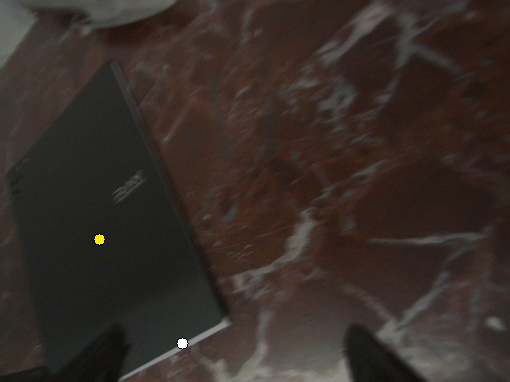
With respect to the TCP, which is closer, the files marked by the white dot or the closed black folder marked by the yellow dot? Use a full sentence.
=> Of the two candidates, the files marked by the white dot and the closed black folder marked by the yellow dot, the one nearest the TCP is the files.
